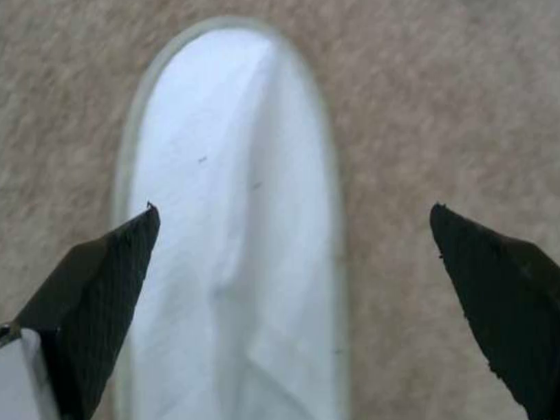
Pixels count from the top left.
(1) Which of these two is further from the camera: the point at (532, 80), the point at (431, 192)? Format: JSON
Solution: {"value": "point at (532, 80)"}
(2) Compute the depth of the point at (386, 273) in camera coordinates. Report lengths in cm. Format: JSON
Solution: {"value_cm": 16.2}
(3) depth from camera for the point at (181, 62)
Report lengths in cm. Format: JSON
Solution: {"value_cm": 16.5}
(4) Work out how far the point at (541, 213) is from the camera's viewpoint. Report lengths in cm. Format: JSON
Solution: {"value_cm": 19.7}
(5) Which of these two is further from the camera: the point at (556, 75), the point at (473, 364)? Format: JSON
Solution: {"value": "point at (556, 75)"}
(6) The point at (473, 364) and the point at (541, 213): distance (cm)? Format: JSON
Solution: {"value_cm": 9.1}
